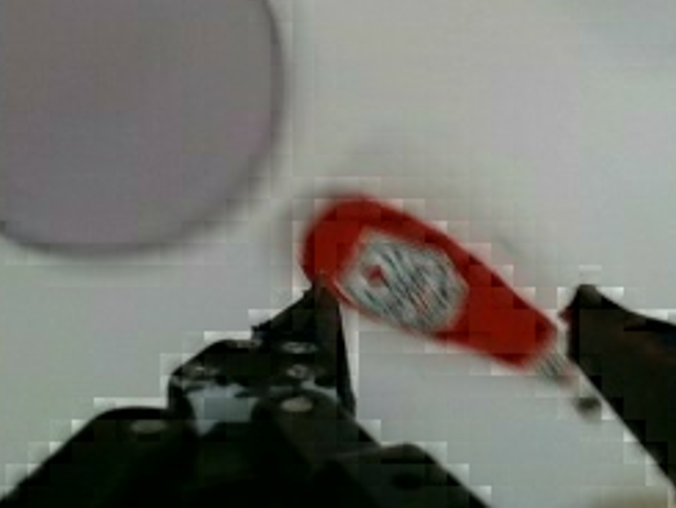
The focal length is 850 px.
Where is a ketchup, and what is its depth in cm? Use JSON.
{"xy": [429, 288], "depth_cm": 54.2}
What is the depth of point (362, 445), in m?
0.10
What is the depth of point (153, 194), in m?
0.54
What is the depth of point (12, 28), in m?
0.51
